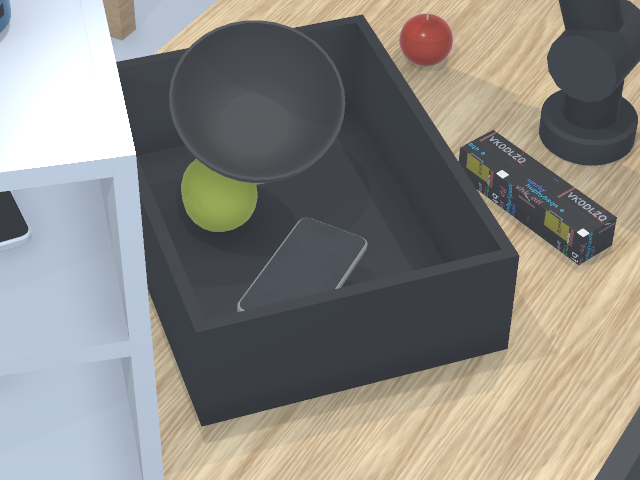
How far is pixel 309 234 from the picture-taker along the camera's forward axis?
5.091ft

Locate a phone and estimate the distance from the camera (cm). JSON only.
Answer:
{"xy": [305, 264], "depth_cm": 151.9}

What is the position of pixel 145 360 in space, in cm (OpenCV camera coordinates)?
(-11.7, 8.1, 108.1)

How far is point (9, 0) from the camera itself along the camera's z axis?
1057 mm

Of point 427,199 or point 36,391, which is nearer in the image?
point 36,391

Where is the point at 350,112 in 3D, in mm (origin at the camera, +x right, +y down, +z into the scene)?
(34, -141, 1781)

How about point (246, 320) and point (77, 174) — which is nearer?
point (77, 174)

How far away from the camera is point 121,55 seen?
300.1cm

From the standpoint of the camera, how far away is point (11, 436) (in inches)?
47.56

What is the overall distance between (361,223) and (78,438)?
1.698 feet

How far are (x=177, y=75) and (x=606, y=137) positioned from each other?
46.6 cm

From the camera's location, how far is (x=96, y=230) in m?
1.147

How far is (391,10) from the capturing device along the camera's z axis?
6.347 ft

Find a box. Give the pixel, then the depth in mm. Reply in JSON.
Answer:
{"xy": [538, 197], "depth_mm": 1620}

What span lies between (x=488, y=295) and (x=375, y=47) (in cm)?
34.2

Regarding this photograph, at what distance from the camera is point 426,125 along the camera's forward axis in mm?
1575

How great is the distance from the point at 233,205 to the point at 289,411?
0.234m

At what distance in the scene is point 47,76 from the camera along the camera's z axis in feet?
3.350

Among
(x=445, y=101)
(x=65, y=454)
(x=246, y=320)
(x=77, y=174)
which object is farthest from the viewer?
(x=445, y=101)
